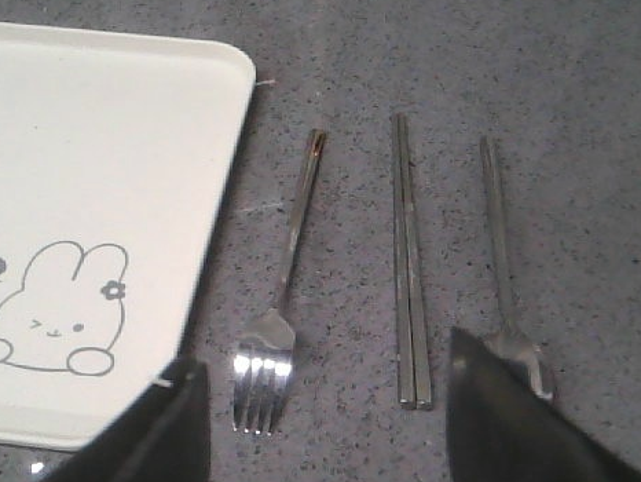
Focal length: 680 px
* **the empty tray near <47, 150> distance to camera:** 15 inches.
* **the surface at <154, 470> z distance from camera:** 3 inches.
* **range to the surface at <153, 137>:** 15 inches.
